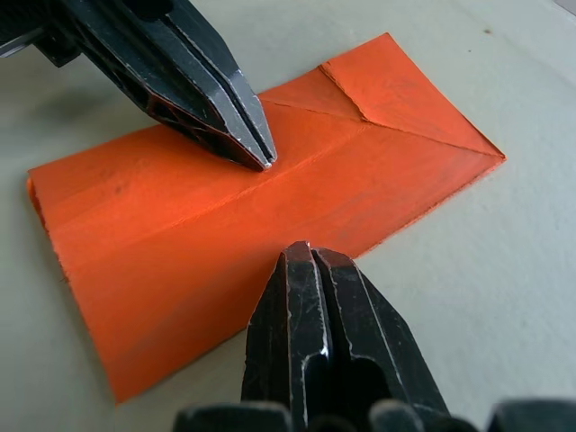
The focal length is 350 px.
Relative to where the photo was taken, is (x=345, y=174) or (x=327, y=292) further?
(x=345, y=174)

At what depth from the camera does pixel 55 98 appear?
126mm

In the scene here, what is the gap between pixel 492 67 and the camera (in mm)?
156

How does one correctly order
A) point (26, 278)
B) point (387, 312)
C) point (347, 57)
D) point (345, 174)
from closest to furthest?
point (387, 312) → point (26, 278) → point (345, 174) → point (347, 57)

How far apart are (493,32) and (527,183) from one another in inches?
3.48

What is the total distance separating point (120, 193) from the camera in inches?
4.31

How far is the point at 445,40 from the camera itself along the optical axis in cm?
16.2

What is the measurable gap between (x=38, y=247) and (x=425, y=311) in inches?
4.50

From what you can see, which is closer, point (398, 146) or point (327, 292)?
point (327, 292)

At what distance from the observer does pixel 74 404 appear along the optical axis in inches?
3.43

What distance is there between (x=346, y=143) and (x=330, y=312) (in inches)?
2.99

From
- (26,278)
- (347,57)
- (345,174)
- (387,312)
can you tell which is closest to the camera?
(387,312)

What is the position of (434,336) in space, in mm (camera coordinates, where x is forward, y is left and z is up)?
(98, -41, -34)

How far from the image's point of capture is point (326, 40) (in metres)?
0.156

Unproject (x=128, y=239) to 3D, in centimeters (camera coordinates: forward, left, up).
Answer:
(10.2, 4.6, -0.8)

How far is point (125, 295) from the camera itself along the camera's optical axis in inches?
3.69

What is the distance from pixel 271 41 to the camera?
15.4cm

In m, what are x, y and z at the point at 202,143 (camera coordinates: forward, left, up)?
(0.120, 0.029, 0.024)

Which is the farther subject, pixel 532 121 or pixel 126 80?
pixel 532 121

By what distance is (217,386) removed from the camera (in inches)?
3.40

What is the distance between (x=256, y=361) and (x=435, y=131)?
4.32 inches

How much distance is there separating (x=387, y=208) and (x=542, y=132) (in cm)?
7.9
